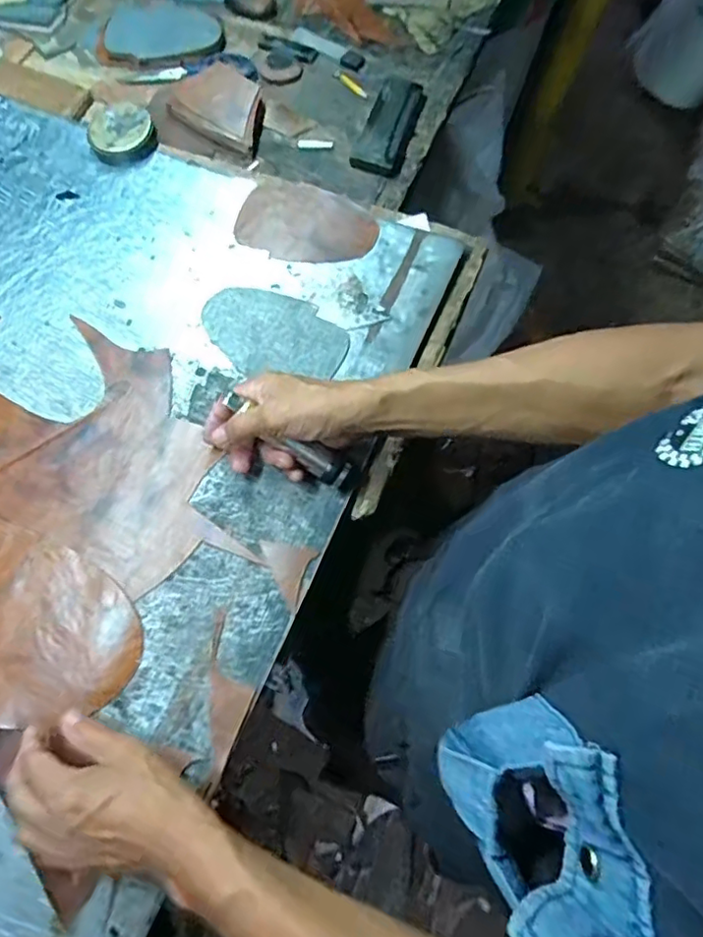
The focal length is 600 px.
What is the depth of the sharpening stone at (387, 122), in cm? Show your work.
Edges: (405, 79), (370, 173)
Physical size ≈ 12.4 cm
Size in the image = √((405 − 370)² + (173 − 79)²) = 100 px
Distance from the camera = focal length × physical size / size in the image = 600 × 12.4 / 100 = 74.4 cm
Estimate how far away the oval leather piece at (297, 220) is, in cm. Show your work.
Edges: (241, 205), (372, 248)
Physical size ≈ 14.8 cm
Size in the image = √((372 − 241)² + (248 − 205)²) = 138 px
Distance from the camera = focal length × physical size / size in the image = 600 × 14.8 / 138 = 64.3 cm
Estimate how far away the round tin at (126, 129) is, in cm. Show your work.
Edges: (86, 133), (156, 133)
Physical size ≈ 8.3 cm
Size in the image = 156 − 86 = 70 px
Distance from the camera = focal length × physical size / size in the image = 600 × 8.3 / 70 = 71.1 cm
